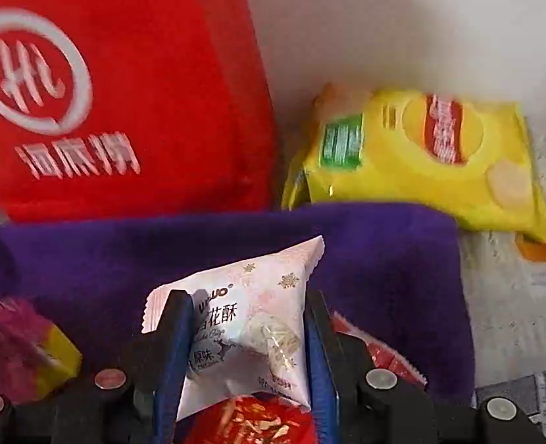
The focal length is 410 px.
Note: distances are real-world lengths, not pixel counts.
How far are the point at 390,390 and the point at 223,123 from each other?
6.33 inches

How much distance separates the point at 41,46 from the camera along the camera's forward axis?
0.169 m

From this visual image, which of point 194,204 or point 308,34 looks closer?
point 194,204

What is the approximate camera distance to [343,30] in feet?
0.907

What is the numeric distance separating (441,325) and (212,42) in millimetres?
175

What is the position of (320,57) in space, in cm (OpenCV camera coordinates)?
(3.8, -12.7, 29.5)

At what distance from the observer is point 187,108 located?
0.197 meters

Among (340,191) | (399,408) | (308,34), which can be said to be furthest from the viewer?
(308,34)

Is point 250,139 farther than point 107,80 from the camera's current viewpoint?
Yes

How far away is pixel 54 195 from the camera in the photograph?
10.46 inches

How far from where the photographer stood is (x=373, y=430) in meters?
0.072

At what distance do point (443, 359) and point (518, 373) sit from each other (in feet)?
0.198

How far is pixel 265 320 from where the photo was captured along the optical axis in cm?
10.4

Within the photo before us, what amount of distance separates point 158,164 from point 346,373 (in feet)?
0.592

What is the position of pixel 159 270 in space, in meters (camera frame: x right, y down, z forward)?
(-0.077, 0.034, 0.268)

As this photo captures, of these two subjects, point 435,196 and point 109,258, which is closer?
point 435,196

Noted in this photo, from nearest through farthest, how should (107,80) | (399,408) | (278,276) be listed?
1. (399,408)
2. (278,276)
3. (107,80)

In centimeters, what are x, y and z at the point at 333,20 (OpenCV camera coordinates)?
(4.7, -14.8, 27.0)

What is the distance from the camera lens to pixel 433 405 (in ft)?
0.236

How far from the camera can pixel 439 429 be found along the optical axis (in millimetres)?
71

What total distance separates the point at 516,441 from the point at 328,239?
0.619 ft

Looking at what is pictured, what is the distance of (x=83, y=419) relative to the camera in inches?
2.50

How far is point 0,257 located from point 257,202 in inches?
8.41
